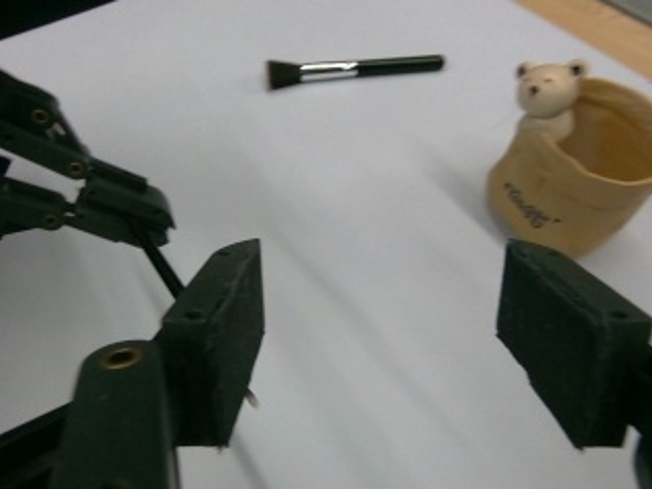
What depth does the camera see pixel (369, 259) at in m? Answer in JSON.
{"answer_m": 0.276}
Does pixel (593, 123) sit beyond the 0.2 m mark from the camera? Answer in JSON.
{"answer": true}
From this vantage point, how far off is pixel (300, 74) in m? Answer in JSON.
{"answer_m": 0.364}
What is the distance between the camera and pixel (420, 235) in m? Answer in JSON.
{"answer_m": 0.282}
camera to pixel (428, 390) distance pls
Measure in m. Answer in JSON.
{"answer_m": 0.230}
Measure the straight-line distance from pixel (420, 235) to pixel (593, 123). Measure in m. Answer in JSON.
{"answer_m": 0.119}
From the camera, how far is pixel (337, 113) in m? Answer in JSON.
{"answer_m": 0.349}
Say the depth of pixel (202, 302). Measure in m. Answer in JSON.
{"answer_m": 0.076}
